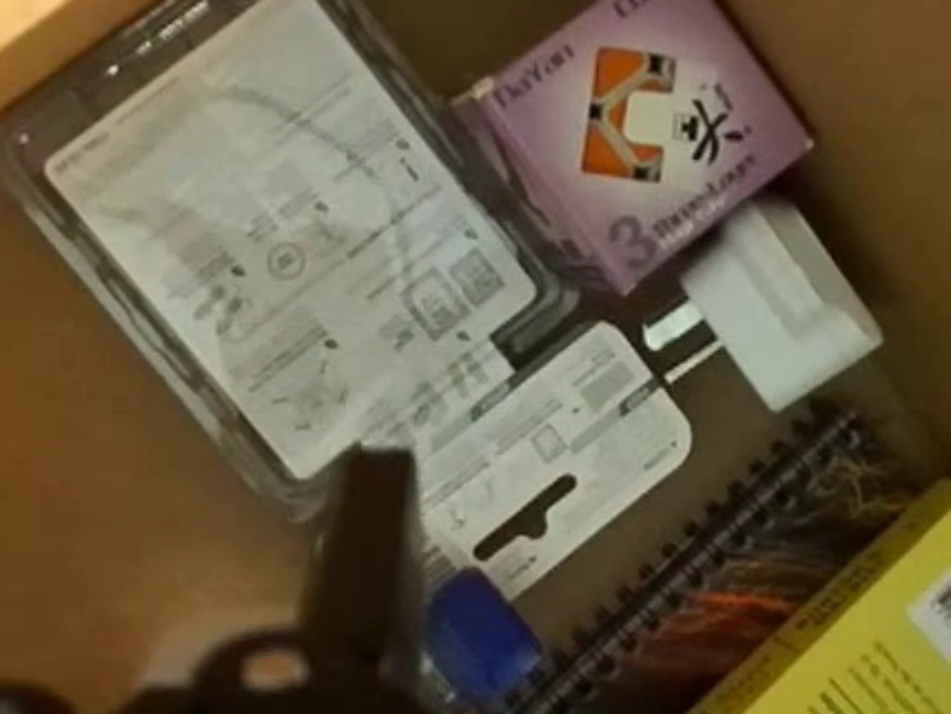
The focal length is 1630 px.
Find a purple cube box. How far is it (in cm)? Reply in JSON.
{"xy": [646, 111], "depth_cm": 38.9}
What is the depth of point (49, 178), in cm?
39.8
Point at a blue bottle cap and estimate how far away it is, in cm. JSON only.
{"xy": [482, 639], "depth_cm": 39.5}
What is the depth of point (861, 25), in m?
0.344
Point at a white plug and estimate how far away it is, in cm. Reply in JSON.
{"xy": [779, 304], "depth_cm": 40.3}
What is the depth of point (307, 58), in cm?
41.0
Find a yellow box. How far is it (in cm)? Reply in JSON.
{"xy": [914, 692], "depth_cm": 43.0}
